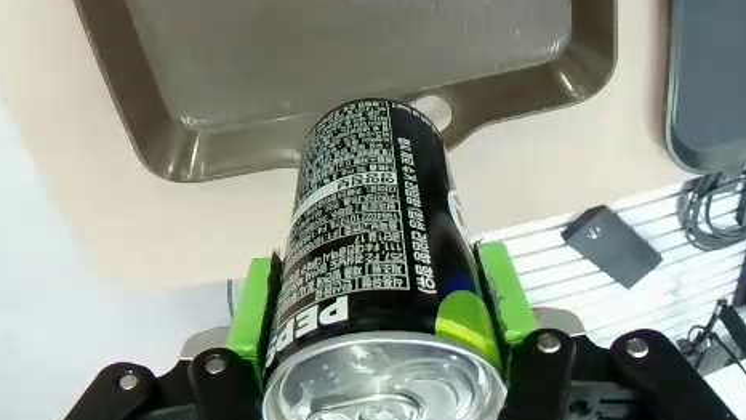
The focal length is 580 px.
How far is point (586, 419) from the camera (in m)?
0.10
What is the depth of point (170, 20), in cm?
30.8
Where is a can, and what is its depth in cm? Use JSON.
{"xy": [383, 385], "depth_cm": 10.3}
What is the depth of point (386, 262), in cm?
11.5
